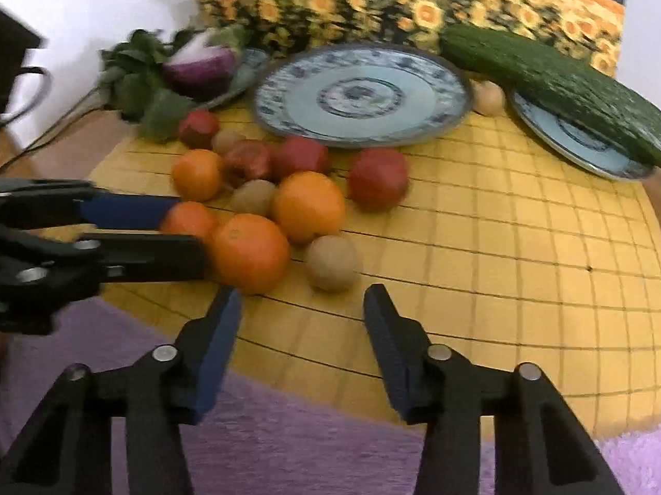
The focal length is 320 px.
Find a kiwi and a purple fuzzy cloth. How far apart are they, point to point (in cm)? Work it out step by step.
Kiwi: pixel (333, 261), depth ≈ 12.7 cm
Purple fuzzy cloth: pixel (303, 458), depth ≈ 8.7 cm
Difference in the image plane ≈ 6.8 cm
Depth difference = 12.7 - 8.7 = 4.0 cm
Distance = √(difference in the image plane² + depth difference²) = √(6.8² + 4.0²) = 7.9 cm
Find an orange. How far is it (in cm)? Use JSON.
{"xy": [190, 221], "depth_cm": 13.9}
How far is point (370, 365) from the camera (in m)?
0.113
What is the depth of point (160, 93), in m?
0.231
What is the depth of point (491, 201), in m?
0.155
